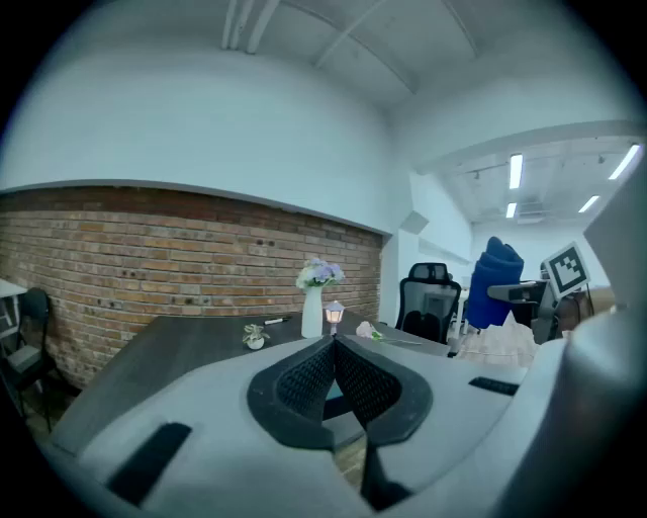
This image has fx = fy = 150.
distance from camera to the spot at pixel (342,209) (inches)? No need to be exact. 41 inches
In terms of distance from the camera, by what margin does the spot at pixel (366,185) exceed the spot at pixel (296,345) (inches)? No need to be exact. 44 inches
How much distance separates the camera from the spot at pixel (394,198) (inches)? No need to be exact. 53 inches
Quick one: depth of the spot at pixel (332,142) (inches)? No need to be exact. 40 inches
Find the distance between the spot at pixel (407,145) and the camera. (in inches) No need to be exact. 52 inches
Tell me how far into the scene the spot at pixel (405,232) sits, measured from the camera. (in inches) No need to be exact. 55 inches
